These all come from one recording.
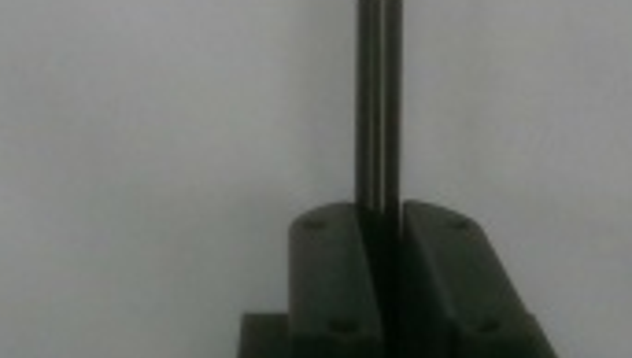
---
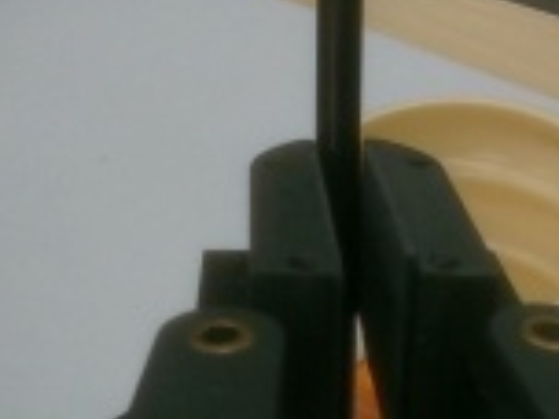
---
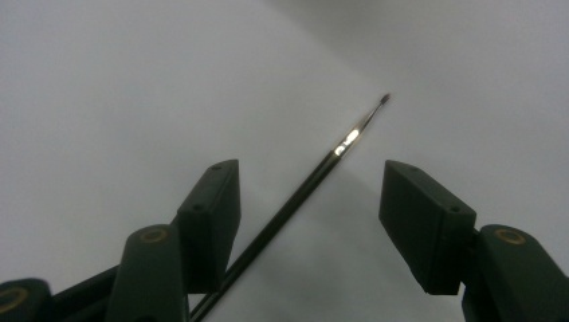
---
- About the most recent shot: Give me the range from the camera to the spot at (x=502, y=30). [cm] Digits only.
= 13.9
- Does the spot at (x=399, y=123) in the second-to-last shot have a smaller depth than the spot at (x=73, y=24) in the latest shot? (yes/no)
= No
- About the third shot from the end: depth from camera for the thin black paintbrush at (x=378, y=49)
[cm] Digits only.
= 9.6
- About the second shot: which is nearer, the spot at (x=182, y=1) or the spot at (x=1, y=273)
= spot at (x=1, y=273)
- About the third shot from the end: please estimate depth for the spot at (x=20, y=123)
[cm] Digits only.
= 12.8
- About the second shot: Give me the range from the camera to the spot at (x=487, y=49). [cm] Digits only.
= 46.5
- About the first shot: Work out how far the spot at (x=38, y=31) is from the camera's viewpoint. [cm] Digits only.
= 12.8
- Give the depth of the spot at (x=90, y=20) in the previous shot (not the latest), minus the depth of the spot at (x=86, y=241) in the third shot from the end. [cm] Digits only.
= 37.2
